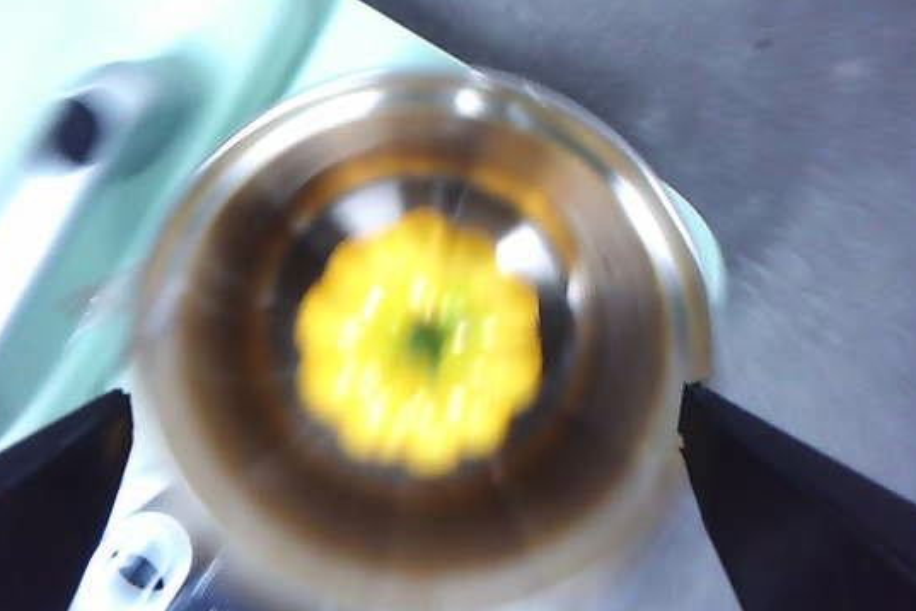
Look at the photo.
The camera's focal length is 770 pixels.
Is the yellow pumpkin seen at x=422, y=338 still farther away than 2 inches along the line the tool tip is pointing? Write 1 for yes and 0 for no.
1

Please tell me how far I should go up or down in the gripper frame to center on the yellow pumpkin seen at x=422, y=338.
1.7 inches down

